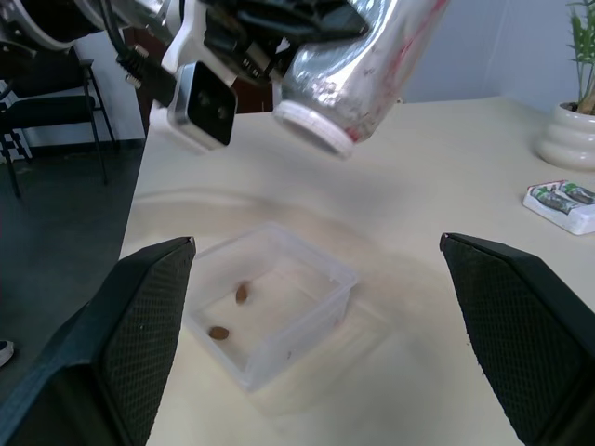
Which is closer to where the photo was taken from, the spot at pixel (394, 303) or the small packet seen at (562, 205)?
The spot at pixel (394, 303).
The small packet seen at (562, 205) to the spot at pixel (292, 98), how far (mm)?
368 mm.
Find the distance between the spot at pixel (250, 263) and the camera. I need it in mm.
335 mm.
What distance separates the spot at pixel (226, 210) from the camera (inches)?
16.4 in.
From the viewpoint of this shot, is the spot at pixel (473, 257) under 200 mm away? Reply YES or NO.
YES.
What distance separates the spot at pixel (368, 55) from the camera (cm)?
16.0 cm.
